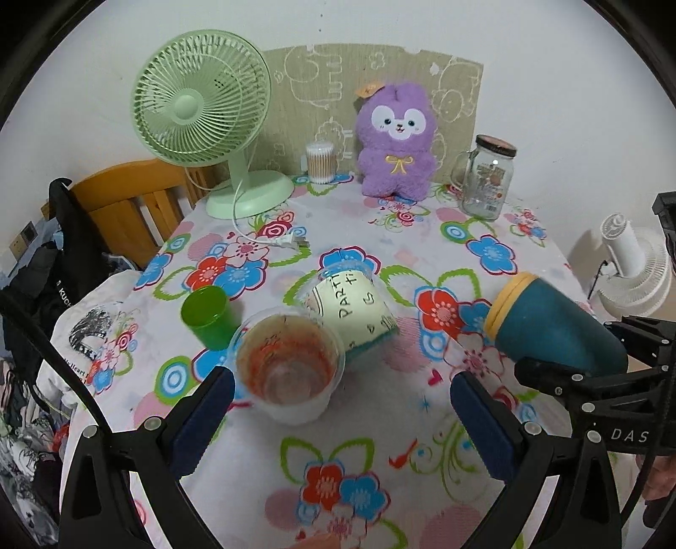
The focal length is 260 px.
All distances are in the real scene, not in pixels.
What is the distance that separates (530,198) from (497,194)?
247mm

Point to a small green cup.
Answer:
(207, 317)

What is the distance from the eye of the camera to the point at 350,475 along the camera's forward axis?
0.17 meters

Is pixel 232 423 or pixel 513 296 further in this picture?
pixel 232 423

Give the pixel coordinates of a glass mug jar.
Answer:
[486,178]

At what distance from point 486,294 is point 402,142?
267 mm

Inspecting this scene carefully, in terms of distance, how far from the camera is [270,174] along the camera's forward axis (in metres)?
0.47

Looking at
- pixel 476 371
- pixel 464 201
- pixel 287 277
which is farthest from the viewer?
pixel 464 201

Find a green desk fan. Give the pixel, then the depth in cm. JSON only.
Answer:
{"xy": [203, 101], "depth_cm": 22.1}

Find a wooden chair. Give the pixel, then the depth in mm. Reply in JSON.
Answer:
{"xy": [127, 203], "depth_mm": 519}

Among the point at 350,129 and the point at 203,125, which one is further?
the point at 350,129

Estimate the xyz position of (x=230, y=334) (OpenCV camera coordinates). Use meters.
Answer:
(-0.109, 0.040, 0.242)

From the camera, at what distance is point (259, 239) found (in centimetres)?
36.1

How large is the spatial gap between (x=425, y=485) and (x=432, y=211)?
0.39 m

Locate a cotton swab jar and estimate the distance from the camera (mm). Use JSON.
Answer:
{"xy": [321, 163], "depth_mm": 443}

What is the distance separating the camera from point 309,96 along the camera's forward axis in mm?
383

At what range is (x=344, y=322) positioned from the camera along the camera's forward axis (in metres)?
0.19

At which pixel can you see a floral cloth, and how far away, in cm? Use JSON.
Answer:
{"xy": [423, 422], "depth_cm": 19.2}

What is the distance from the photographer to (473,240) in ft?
1.16

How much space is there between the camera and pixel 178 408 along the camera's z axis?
0.238ft

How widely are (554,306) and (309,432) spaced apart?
202 millimetres

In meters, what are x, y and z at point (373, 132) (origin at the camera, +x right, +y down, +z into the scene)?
(0.055, -0.266, 0.365)

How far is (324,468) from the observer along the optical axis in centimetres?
17.1
